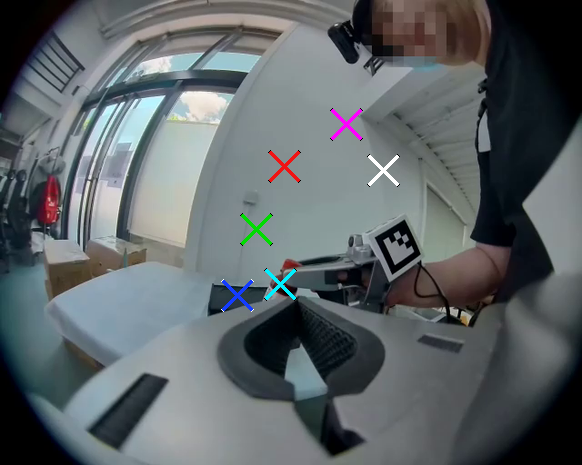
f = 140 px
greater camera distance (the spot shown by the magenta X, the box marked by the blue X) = the spot shown by the magenta X
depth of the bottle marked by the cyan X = 20.0 centimeters
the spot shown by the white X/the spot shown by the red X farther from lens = the spot shown by the white X
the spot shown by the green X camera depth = 91.2 centimeters
